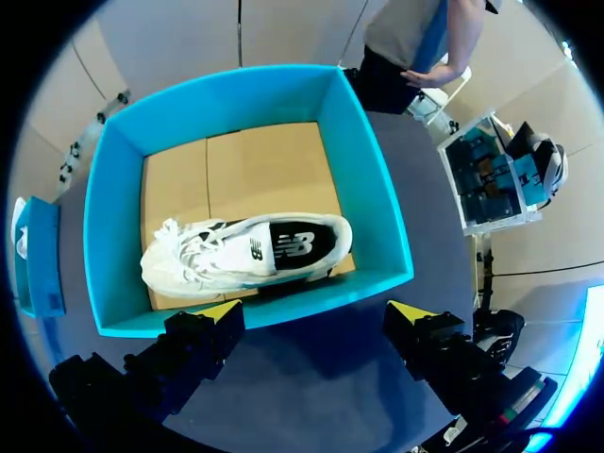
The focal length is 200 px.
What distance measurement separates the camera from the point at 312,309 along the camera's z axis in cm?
16.0

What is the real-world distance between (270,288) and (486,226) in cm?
148.3

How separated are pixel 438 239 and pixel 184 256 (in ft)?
1.48

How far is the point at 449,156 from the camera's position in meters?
1.31

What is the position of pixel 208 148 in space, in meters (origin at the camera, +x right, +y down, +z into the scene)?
(-0.189, -0.147, 0.292)

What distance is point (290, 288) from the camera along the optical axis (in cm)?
26.9

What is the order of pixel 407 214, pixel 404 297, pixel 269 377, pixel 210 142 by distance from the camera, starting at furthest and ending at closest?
pixel 407 214, pixel 404 297, pixel 210 142, pixel 269 377

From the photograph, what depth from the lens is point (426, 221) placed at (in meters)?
0.37

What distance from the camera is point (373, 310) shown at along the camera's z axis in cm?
31.3

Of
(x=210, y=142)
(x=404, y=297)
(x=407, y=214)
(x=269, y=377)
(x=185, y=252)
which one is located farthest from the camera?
(x=407, y=214)

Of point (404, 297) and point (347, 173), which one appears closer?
point (347, 173)

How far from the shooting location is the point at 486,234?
4.737 ft

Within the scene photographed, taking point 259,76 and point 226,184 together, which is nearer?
point 259,76

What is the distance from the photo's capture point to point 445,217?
0.39m

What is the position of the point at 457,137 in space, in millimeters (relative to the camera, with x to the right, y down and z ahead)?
(1146, -764, 1167)

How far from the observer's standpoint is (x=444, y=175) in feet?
1.34

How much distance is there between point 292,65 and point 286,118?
118 mm

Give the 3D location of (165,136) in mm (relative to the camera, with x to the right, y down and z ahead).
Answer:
(-257, -164, 239)

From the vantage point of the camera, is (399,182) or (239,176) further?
(399,182)

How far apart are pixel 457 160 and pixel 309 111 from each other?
60.07 inches

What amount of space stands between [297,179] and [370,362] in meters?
0.35

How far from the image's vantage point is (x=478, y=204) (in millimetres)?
1086

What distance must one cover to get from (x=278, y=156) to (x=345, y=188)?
12.8 cm
